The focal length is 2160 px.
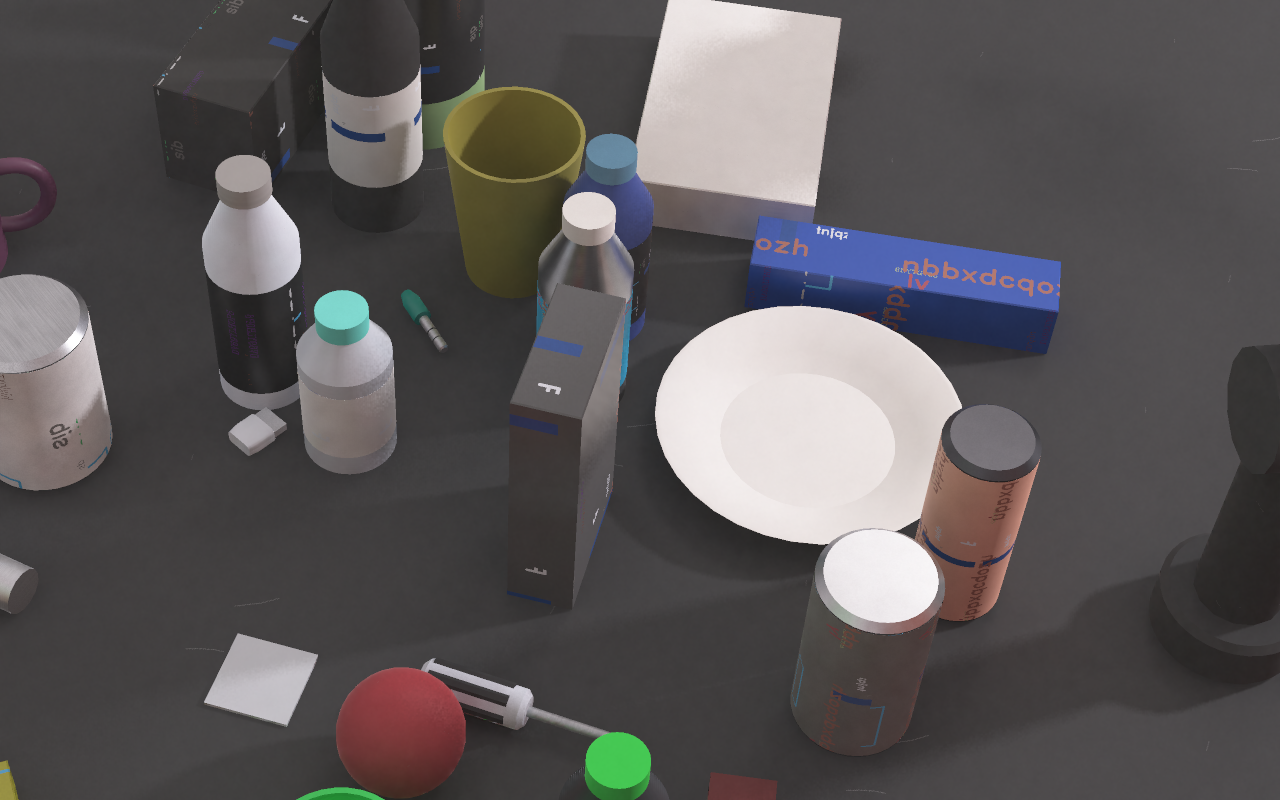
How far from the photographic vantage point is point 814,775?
114.7 centimetres

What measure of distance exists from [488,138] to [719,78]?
19.2cm

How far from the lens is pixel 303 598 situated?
1205mm

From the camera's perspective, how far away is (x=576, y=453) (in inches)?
43.53

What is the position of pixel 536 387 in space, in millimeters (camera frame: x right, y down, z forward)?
(-53, -6, 1096)

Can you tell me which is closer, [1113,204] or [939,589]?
[939,589]

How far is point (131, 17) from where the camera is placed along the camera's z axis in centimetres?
152.3

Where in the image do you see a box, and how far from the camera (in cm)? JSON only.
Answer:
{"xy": [736, 116], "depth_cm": 143.1}

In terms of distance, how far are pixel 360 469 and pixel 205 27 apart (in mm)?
334

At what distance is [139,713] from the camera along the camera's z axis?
3.773 ft

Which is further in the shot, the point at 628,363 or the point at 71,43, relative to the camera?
the point at 71,43

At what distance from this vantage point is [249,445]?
126.3 cm

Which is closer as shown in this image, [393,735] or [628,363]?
[393,735]

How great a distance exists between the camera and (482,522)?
1246mm

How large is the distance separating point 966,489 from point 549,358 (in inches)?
8.99

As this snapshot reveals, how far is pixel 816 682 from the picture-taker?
112.0 centimetres

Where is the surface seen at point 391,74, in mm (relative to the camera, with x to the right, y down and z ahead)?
(-150, -196, 1301)

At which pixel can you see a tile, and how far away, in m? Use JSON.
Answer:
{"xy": [261, 680], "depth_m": 1.165}

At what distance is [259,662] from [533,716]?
0.507ft
